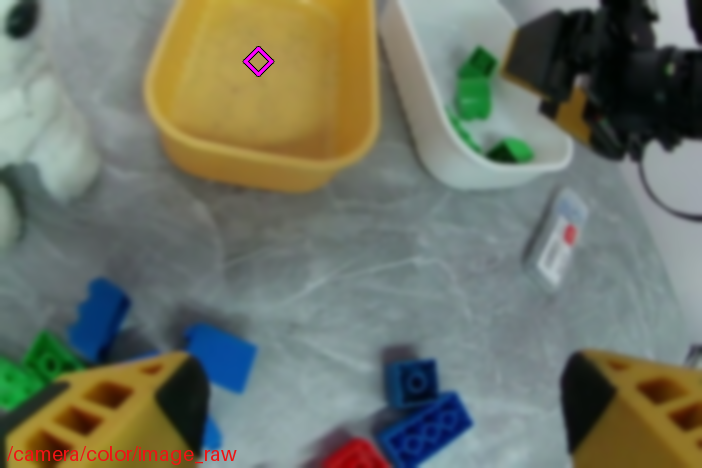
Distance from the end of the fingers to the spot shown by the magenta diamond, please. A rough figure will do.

32 cm.

